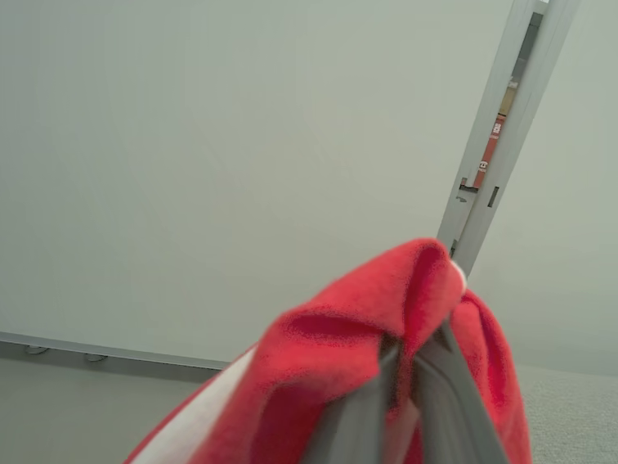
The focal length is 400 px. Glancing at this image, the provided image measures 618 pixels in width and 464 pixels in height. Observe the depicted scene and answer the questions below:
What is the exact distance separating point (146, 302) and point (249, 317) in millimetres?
166

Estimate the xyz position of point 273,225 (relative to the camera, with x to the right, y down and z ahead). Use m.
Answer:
(-0.052, -0.008, 0.646)

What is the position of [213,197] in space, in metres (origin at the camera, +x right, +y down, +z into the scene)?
(-0.137, -0.049, 0.634)

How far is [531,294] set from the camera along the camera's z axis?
0.660 meters

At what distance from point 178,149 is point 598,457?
24.34 inches

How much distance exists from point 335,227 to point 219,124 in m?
0.220

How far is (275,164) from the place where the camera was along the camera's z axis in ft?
1.994

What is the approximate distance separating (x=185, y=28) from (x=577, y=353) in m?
0.858

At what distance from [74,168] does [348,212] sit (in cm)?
39.0

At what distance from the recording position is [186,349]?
75.1 centimetres

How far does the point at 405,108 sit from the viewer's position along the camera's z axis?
563 millimetres

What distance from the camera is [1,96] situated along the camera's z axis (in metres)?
0.596

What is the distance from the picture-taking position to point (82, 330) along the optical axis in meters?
0.745

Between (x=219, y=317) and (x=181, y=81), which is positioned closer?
(x=181, y=81)

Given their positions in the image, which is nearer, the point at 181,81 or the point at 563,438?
the point at 563,438

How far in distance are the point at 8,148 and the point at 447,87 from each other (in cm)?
61.0

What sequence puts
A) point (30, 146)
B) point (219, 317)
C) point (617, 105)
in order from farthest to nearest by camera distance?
point (219, 317) → point (30, 146) → point (617, 105)

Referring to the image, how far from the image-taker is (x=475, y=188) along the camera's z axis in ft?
1.979

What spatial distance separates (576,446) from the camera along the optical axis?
0.313 m

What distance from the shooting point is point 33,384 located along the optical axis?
75.9 centimetres

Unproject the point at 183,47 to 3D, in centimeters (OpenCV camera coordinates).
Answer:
(-15.5, -23.1, 55.3)

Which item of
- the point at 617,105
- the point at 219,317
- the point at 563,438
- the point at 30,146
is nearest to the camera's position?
the point at 563,438

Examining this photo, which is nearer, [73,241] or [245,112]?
[245,112]
